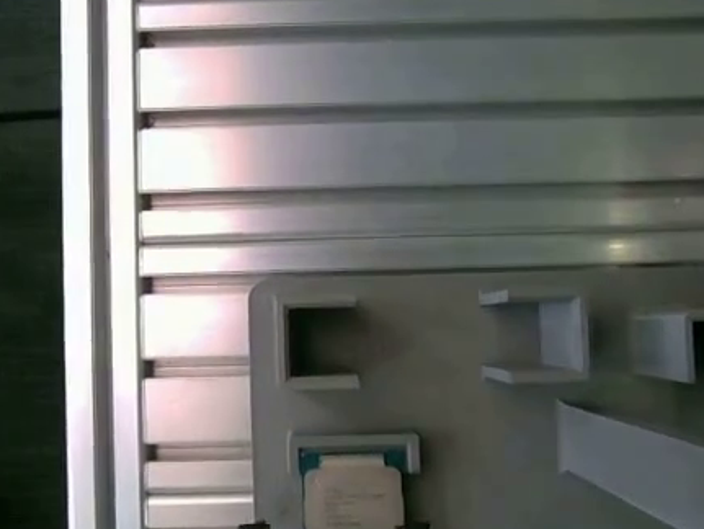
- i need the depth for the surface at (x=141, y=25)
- Maybe 31.3 cm.
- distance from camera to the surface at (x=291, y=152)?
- Somewhere near 31.3 cm.
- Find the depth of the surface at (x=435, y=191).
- It's 31.7 cm away.
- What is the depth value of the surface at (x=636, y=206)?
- About 32.3 cm from the camera.
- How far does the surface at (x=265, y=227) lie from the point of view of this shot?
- It's 30.9 cm away.
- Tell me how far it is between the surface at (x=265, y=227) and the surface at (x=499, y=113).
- Best guess: 12.5 cm.
